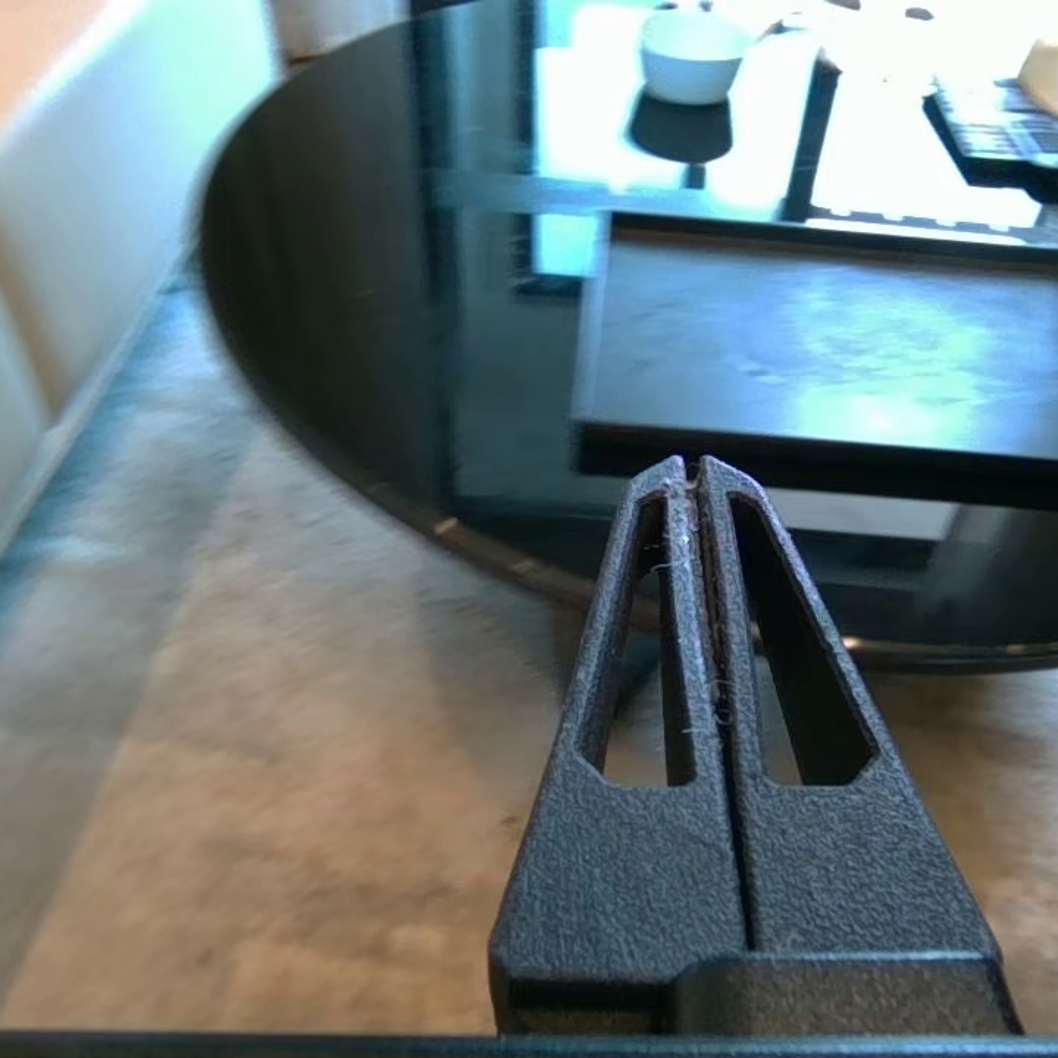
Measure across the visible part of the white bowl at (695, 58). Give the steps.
Actual size ≈ 8.9 cm
Edges: (642, 58), (741, 58)
Size in the image = 741 − 642 = 99 px
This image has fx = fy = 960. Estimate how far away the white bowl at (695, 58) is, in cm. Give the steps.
Depth = focal length × actual size / size in the image = 960 × 8.9 / 99 = 86.3 cm
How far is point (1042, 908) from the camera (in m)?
0.841
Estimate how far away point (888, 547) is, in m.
0.512
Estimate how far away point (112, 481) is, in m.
1.128
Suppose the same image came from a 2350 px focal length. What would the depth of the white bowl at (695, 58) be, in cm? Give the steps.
Depth = focal length × actual size / size in the image = 2350 × 8.9 / 99 = 211.3 cm
